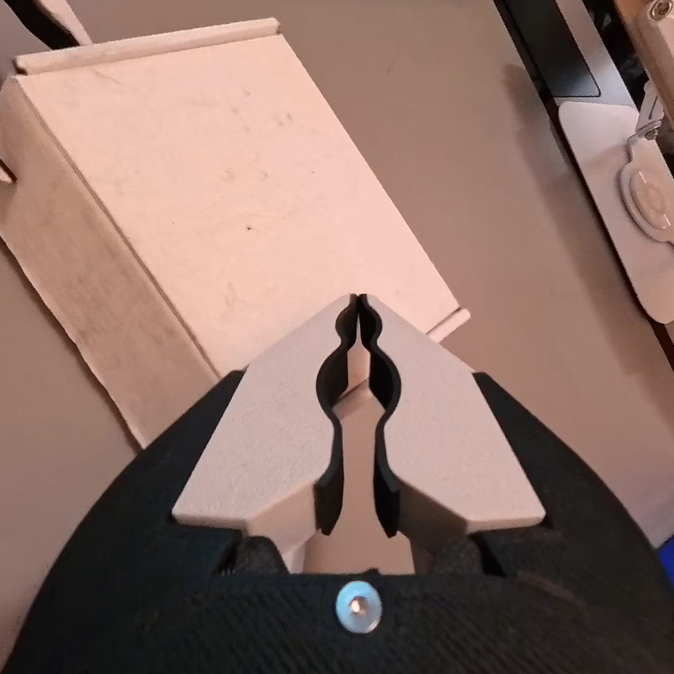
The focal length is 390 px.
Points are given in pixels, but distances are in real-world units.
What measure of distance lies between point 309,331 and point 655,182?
45.5 centimetres

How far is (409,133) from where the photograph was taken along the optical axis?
27.1 cm

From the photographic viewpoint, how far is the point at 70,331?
16.0cm

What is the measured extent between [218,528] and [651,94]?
443 millimetres

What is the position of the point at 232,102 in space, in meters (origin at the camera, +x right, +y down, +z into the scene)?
(-0.041, -0.092, 0.156)

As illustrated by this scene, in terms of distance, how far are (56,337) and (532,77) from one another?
17.11 inches

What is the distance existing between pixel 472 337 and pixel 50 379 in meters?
0.216

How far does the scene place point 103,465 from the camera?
0.514ft

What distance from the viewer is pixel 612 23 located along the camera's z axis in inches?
69.47

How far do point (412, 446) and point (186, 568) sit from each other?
4.2cm

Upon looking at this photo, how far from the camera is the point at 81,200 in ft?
0.426

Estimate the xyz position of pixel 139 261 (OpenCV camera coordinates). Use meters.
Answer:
(-0.061, -0.024, 0.127)

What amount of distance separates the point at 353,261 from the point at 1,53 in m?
0.181

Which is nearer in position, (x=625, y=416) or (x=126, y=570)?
(x=126, y=570)

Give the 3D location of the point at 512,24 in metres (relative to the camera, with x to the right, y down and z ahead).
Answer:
(0.171, -0.303, 0.370)

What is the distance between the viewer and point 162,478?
72mm

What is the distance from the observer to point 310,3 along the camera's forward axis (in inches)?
10.39

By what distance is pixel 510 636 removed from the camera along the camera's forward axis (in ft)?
0.152

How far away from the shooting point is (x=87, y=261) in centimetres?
13.9
